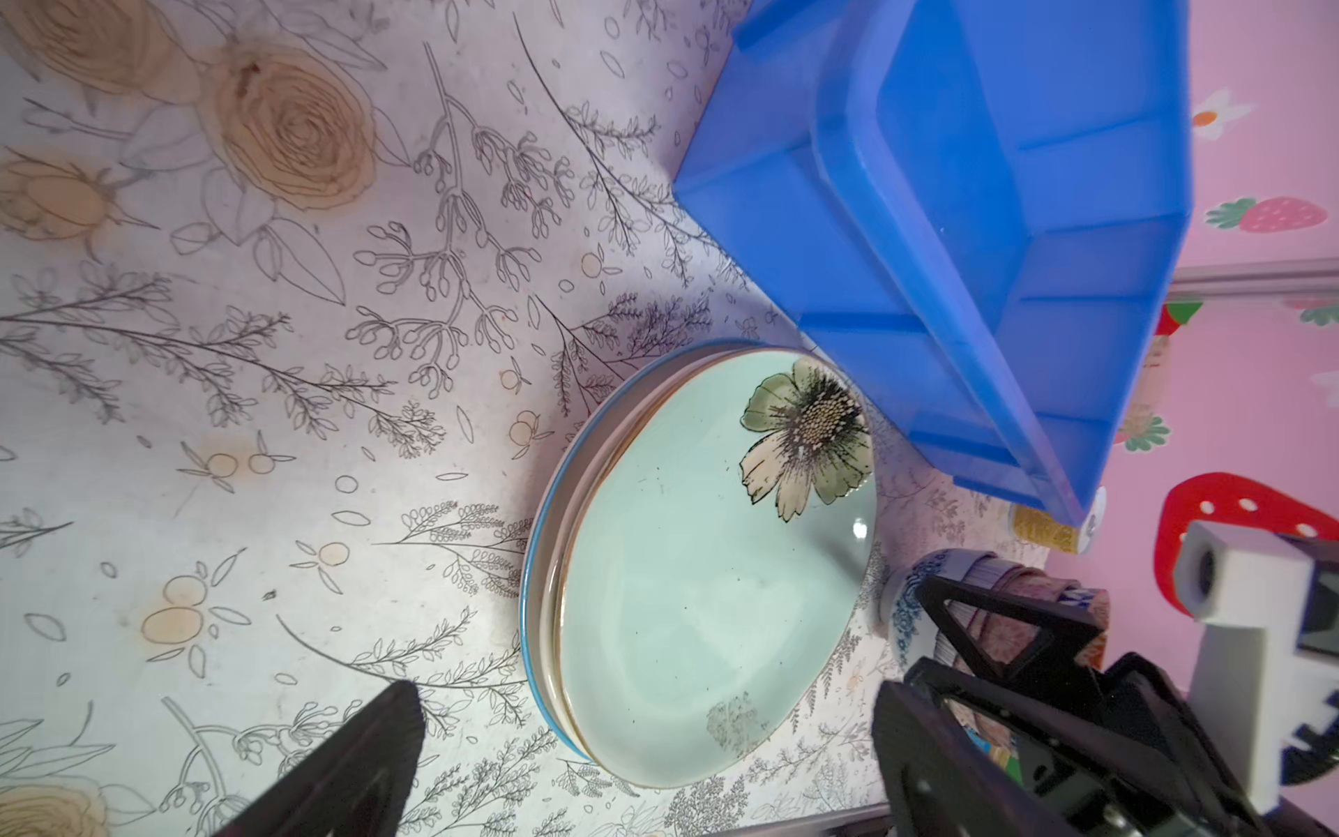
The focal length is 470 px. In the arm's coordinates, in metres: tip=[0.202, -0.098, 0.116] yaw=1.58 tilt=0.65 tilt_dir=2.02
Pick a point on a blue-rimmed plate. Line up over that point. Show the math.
Blue-rimmed plate: at (532, 590)
Where the gripper would land: (482, 525)
Error right in the image ~ 0.011 m
Error up in the image ~ -0.018 m
Image right, in the arm's axes = (cos(yaw), sin(yaw)) = (cos(1.58), sin(1.58)) = (-0.009, 1.000)
Image up, in the arm's axes = (-sin(yaw), cos(yaw)) = (-1.000, -0.009)
Move = error right * image right + error up * image up = 0.011 * (-0.009, 1.000) + (-0.018) * (-1.000, -0.009) = (0.018, 0.011) m
Goal = tip + move = (0.202, -0.098) + (0.018, 0.011) = (0.220, -0.087) m
Length of the move = sqrt(0.018**2 + 0.011**2) = 0.021 m
Already lined up (within 0.02 m)? 0.021 >= 0.02, so no
